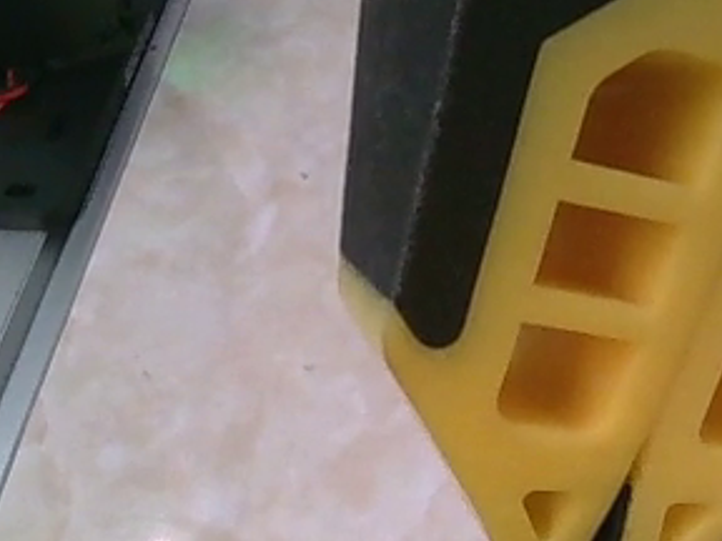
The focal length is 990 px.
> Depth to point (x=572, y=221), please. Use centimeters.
Roughly 8.0 centimeters
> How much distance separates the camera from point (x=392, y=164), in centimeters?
Roughly 8.1 centimeters
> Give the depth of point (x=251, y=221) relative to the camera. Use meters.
Roughly 0.364 meters
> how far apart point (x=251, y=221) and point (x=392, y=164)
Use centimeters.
Roughly 28.6 centimeters
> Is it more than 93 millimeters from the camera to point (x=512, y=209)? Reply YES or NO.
NO
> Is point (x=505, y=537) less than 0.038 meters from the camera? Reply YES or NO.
NO
